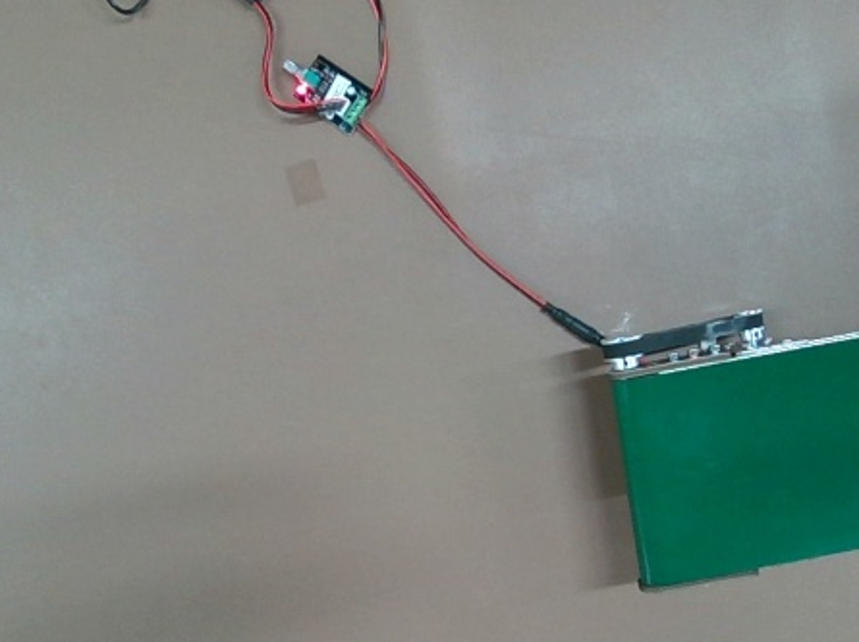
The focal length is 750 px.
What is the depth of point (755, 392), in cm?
50.3
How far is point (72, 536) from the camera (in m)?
0.583
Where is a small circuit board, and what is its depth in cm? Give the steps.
Position in the image: (327, 83)
Edges: (288, 62), (362, 114)
Size in pixels = sqrt((362 - 288)^2 + (114 - 62)^2) = 90 px
Real size: about 6.6 cm
Distance from the camera = focal length * real size / size in pixels = 750 * 6.6 / 90 = 55.0 cm
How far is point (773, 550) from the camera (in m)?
0.515
